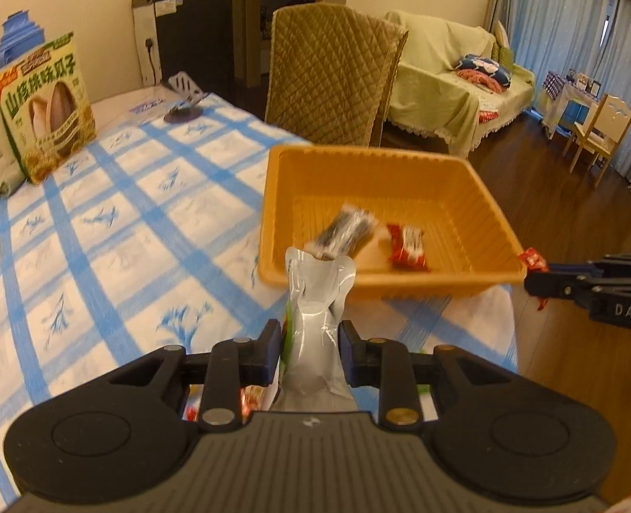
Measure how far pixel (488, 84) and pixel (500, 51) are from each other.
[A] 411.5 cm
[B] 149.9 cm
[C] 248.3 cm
B
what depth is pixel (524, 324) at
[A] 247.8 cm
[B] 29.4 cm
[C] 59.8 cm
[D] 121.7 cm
D
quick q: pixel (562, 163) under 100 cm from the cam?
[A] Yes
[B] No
B
